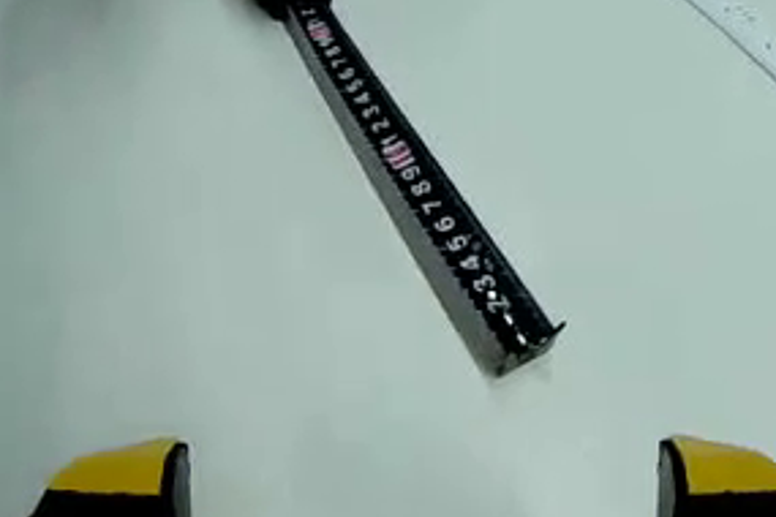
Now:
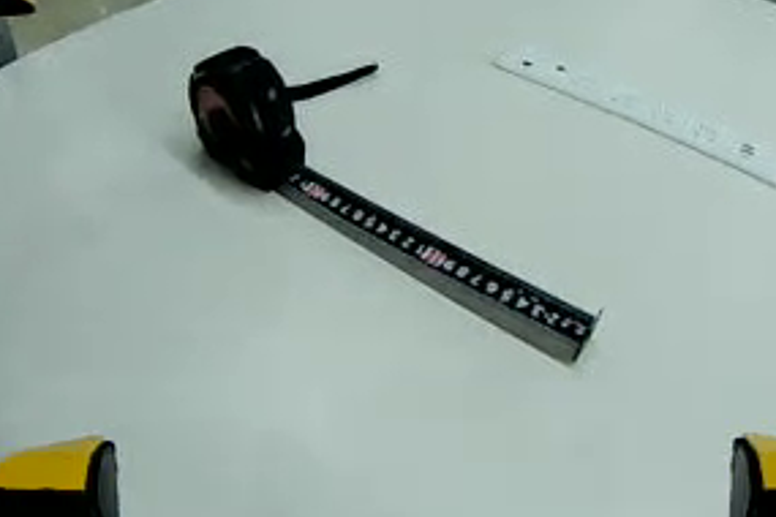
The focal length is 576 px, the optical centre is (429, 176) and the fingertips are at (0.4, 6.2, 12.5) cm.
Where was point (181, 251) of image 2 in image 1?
[151, 60]
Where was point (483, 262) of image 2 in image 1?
[452, 187]
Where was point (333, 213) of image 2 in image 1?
[322, 63]
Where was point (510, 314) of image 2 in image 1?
[447, 272]
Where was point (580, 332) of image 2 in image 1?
[524, 342]
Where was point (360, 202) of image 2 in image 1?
[357, 61]
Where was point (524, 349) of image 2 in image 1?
[448, 329]
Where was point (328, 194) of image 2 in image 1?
[329, 40]
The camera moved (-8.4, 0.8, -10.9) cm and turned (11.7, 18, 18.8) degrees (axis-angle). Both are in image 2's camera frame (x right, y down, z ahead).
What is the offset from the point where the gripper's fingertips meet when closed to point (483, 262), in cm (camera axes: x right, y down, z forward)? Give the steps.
Same point in image 1: (452, 187)
Lens distortion: small
With the camera's turn undone = (452, 187) rotated by (-11.7, -18, -18.8) degrees = (291, 331)
Disparity in x = 291 - 483 = -192 px
Pixels from centre = 291 - 429 = -138 px
Depth = (focal length * move right - pixels from centre * move ahead) / disparity = (576 * (-8.4) - (-138) * (-10.9)) / (-192) = (-4838.4 - 1504.2) / (-192) = -6342.6 / (-192) = 33.0 cm
Right of the camera = (x - centre x) * depth / focal length = (483 - 429) * 33.0 / 576 = 3.1 cm
Down from the camera = (y - centre y) * depth / focal length = (262 - 176) * 33.0 / 576 = 4.9 cm
From the fingertips = (right, down, depth) - fingertips = (3.1, 4.9, 33.0) - (0.4, 6.2, 12.5) = (2.7, -1.3, 20.5) cm
Between the fingers? no
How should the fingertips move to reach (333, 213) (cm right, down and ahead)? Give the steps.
Same point in image 1: (322, 63)
Lens distortion: small
With the camera's turn undone = (322, 63) rotated by (-11.7, -18, -18.8) degrees = (106, 251)
Disparity in x = 106 - 333 = -227 px
Pixels from centre = 106 - 429 = -323 px
Depth = (focal length * move right - pixels from centre * move ahead) / disparity = (576 * (-8.4) - (-323) * (-10.9)) / (-227) = (-4838.4 - 3520.7) / (-227) = -8359.1 / (-227) = 36.8 cm
Right of the camera = (x - centre x) * depth / focal length = (333 - 429) * 36.8 / 576 = -6.1 cm
Down from the camera = (y - centre y) * depth / focal length = (213 - 176) * 36.8 / 576 = 2.4 cm
From the fingertips = (right, down, depth) - fingertips = (-6.1, 2.4, 36.8) - (0.4, 6.2, 12.5) = (-6.5, -3.8, 24.3) cm
Between the fingers? no
